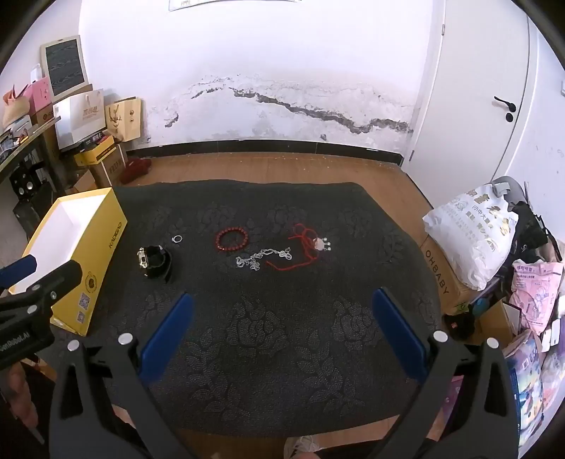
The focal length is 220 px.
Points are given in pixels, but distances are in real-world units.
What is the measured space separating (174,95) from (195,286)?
1.569m

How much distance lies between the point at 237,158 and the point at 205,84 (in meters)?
0.641

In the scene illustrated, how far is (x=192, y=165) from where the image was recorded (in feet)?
4.860

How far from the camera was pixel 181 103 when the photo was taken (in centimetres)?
129.3

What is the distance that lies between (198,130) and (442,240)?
1.734 m

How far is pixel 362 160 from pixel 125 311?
6.171 feet

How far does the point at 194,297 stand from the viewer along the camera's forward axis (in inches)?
13.16

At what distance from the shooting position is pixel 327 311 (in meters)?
0.334

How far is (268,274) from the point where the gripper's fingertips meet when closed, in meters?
0.257

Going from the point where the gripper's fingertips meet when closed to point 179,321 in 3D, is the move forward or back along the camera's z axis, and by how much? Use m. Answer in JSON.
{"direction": "back", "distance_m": 0.039}

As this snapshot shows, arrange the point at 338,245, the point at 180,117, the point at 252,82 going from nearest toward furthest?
the point at 338,245, the point at 252,82, the point at 180,117

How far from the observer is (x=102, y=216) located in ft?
1.082

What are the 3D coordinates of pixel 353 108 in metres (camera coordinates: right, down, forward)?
(0.540, -0.953, 1.414)

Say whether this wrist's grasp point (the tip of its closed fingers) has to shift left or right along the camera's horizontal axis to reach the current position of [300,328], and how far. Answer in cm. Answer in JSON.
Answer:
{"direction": "right", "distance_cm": 2.5}

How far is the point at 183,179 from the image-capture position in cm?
135.0

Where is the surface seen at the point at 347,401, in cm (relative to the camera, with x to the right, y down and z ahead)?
(9.1, 24.2, 22.8)

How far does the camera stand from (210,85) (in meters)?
1.230

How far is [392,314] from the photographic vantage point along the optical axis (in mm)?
87

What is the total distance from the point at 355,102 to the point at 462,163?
35.83 inches

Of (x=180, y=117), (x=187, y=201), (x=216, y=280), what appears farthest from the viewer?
(x=180, y=117)

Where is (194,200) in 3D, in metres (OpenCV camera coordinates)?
(-0.225, -0.077, 0.506)

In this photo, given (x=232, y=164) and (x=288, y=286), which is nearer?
(x=288, y=286)

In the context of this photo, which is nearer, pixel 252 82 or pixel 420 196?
pixel 252 82

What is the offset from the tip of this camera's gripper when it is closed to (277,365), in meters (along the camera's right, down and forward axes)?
(-0.011, 0.157, 0.140)

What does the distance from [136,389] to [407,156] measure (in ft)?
6.732

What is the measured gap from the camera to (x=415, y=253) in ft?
1.426

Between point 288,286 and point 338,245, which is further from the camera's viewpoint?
point 338,245
